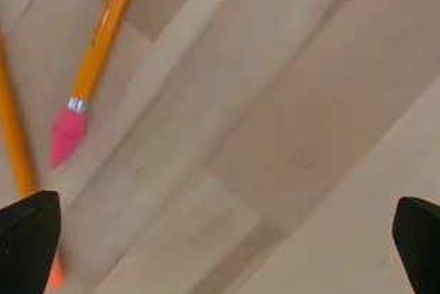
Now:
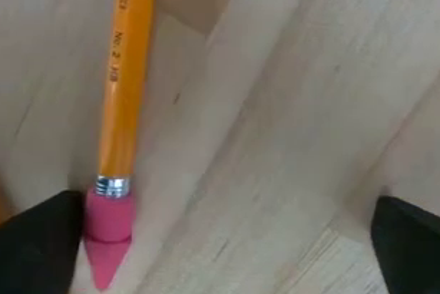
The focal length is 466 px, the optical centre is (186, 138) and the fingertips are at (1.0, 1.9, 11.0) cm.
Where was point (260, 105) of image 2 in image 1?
[170, 87]
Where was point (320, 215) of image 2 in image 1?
[198, 158]
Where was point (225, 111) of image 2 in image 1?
[151, 86]
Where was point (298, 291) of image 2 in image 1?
[177, 209]
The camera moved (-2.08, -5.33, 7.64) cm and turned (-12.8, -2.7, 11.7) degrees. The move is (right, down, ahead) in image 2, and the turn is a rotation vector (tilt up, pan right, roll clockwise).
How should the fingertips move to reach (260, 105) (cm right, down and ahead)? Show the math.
Same point in image 1: (170, 87)
Lens distortion: small
Without the rotation = (170, 87) rotated by (12.8, 2.7, -11.7) degrees = (170, -20)
Shift in y = -20 - 105 = -125 px
Pixels from centre = -20 - 138 = -158 px
Depth = (focal length * move down - pixels from centre * move ahead) / shift = (466 * (-5.33) - (-158) * 7.64) / (-125) = (-2483.78 - (-1207.12)) / (-125) = -1276.66 / (-125) = 10.2 cm
Right of the camera = (x - centre x) * depth / focal length = (260 - 186) * 10.2 / 466 = 1.6 cm
Down from the camera = (y - centre y) * depth / focal length = (105 - 138) * 10.2 / 466 = -0.7 cm
From the fingertips = (right, down, depth) - fingertips = (1.6, -0.7, 10.2) - (1.0, 1.9, 11.0) = (0.6, -2.6, -0.8) cm
If I closed now, would that point be between the fingertips? no
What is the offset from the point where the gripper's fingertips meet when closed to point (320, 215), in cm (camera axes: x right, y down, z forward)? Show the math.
Same point in image 1: (198, 158)
Lens distortion: small
Without the rotation = (198, 158) rotated by (12.8, 2.7, -11.7) degrees = (213, 48)
Shift in y = 48 - 215 = -167 px
Pixels from centre = 48 - 138 = -90 px
Depth = (focal length * move down - pixels from centre * move ahead) / shift = (466 * (-5.33) - (-90) * 7.64) / (-167) = (-2483.78 - (-687.6)) / (-167) = -1796.18 / (-167) = 10.8 cm
Right of the camera = (x - centre x) * depth / focal length = (320 - 186) * 10.8 / 466 = 3.1 cm
Down from the camera = (y - centre y) * depth / focal length = (215 - 138) * 10.8 / 466 = 1.8 cm
From the fingertips = (right, down, depth) - fingertips = (3.1, 1.8, 10.8) - (1.0, 1.9, 11.0) = (2.1, -0.1, -0.2) cm
If I closed now, would that point be between the fingertips? maybe
